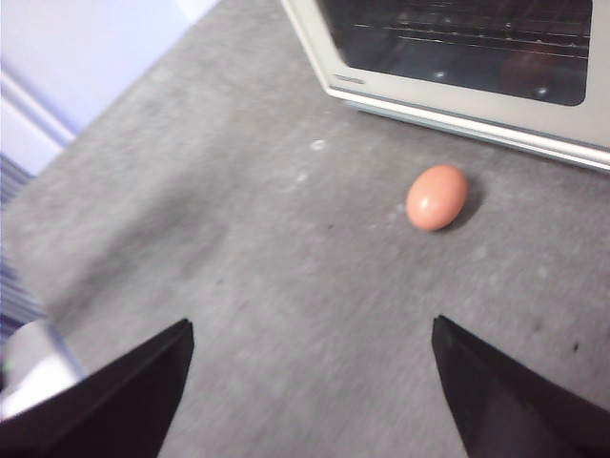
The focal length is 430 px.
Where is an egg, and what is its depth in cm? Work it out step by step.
Position in the image: (437, 197)
Endpoints: (416, 227), (456, 167)
Apparent size = √((456 - 416)² + (227 - 167)²) = 72 px
Actual size ≈ 6.0 cm
Distance from the camera = focal length · actual size / apparent size = 430 · 6.0 / 72 = 35.8 cm
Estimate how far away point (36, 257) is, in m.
0.583
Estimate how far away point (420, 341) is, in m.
0.317
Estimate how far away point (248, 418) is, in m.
0.338
